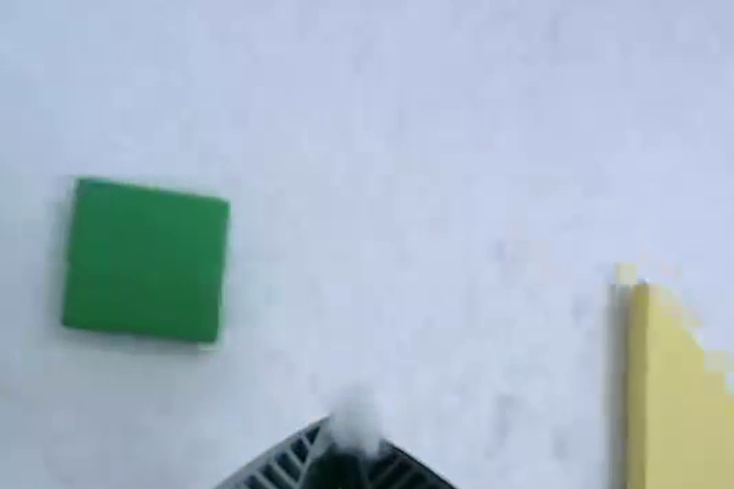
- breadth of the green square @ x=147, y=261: 3.6 centimetres
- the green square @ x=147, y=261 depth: 14.7 centimetres
